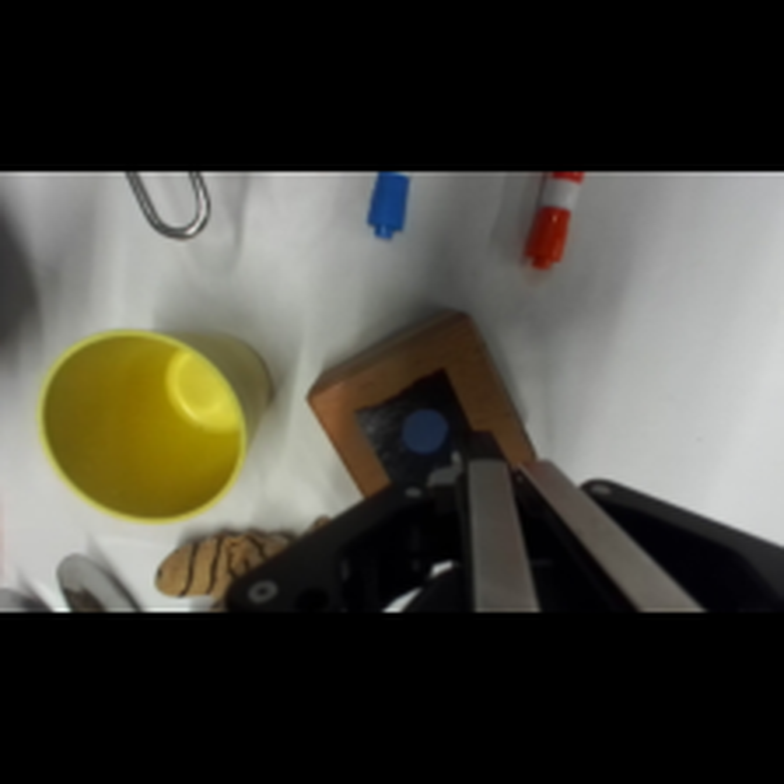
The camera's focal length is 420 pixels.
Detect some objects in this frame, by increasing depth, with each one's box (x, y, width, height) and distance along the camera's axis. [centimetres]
1. metal carabiner: [126, 172, 84, 70]; 17.9 cm
2. brown wooden block: [308, 312, 228, 185]; 20.2 cm
3. blue marker: [368, 172, 42, 70]; 20.5 cm
4. red marker: [525, 172, 59, 98]; 20.7 cm
5. yellow cup: [38, 332, 232, 193]; 22.5 cm
6. brown striped cookie: [158, 532, 136, 70]; 24.5 cm

